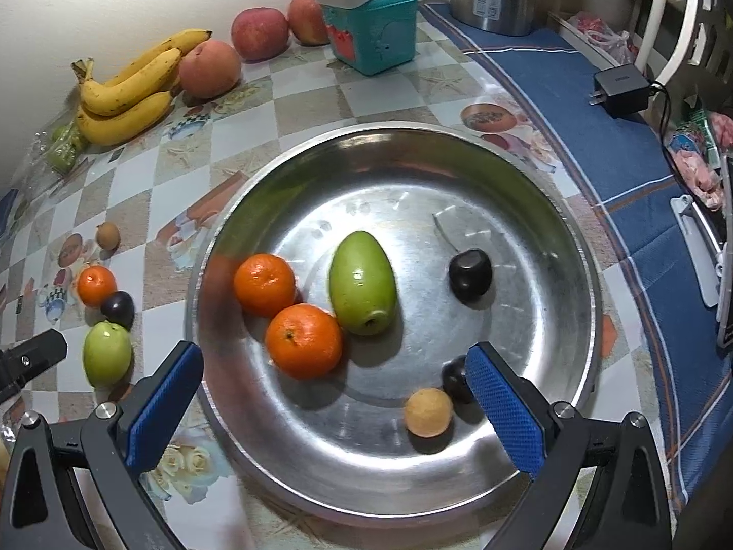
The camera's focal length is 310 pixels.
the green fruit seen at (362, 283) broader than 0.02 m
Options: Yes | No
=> Yes
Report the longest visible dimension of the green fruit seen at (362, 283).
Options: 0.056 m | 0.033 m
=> 0.056 m
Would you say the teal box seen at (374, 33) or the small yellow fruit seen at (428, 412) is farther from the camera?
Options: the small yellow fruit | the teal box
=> the teal box
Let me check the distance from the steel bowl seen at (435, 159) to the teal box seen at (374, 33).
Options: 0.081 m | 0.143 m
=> 0.143 m
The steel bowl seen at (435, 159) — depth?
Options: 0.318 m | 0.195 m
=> 0.195 m
